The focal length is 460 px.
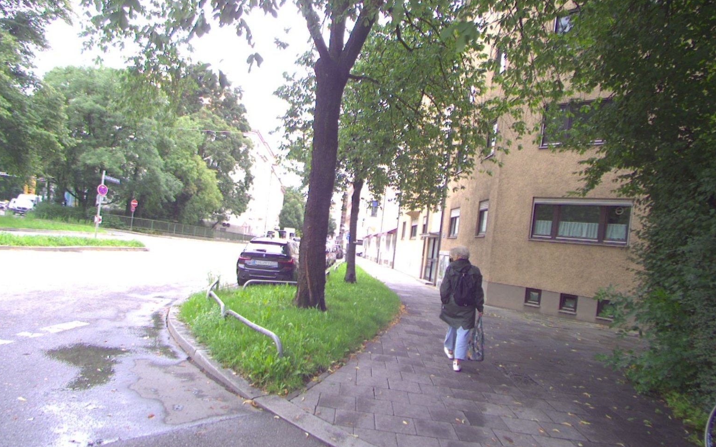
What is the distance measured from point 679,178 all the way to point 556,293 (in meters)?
7.91

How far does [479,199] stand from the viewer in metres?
17.3

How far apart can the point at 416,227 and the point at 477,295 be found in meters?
24.3

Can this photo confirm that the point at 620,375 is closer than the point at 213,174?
Yes

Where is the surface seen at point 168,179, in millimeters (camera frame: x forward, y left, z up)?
(46982, 19840, 4384)

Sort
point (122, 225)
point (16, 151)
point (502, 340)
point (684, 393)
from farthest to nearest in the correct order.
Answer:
point (122, 225), point (16, 151), point (502, 340), point (684, 393)

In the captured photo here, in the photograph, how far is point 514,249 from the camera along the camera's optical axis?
1486 centimetres

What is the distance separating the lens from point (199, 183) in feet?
167

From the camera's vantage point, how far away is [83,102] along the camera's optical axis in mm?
37204

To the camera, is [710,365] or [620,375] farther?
[620,375]

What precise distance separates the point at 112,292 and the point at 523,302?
11566mm

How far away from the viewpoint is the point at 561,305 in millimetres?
13782

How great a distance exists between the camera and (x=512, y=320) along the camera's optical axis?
11765 millimetres

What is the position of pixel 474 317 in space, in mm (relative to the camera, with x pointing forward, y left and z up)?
(6064, -1517, -1197)

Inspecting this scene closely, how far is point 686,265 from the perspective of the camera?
238 inches

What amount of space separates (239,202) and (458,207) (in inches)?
1855

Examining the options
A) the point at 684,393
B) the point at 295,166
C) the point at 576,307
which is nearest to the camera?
the point at 684,393

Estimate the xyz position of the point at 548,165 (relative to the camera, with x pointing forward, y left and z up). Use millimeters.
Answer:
(14480, -5766, 1687)

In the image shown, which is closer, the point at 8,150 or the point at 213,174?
the point at 8,150

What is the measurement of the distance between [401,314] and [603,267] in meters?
6.51

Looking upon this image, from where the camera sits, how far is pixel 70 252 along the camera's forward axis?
15.1 metres

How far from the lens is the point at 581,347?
9.01 m

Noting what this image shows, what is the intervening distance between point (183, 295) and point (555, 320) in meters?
9.80
